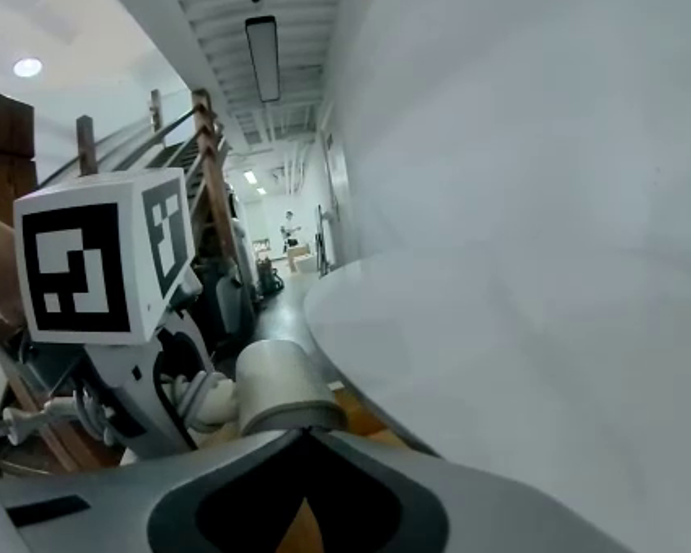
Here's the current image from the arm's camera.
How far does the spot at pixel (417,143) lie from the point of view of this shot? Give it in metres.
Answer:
1.158m
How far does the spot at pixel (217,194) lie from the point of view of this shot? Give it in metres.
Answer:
2.226m
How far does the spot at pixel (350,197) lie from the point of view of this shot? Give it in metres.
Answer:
2.622m
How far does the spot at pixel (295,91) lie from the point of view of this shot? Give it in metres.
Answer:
2.597m
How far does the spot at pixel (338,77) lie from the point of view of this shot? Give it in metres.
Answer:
2.013m
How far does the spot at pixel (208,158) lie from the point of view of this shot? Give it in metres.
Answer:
2.103m
